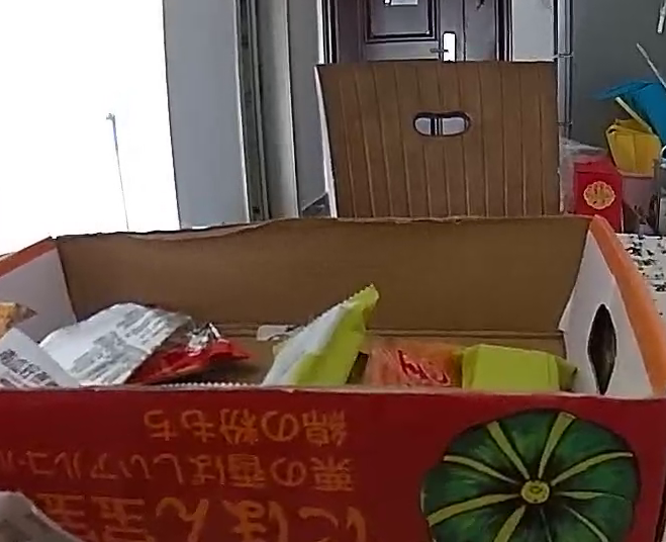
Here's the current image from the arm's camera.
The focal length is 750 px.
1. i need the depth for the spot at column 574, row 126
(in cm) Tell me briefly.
About 294.9 cm from the camera.
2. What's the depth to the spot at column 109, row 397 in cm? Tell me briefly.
About 20.5 cm from the camera.
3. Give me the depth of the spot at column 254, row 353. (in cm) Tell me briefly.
41.4 cm from the camera.
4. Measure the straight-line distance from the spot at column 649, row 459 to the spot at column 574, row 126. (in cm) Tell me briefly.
I get 298.3 cm.
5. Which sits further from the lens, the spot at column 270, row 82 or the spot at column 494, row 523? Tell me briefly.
The spot at column 270, row 82 lies farther out.
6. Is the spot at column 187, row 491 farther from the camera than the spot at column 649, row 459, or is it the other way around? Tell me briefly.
The spot at column 187, row 491 is further away.
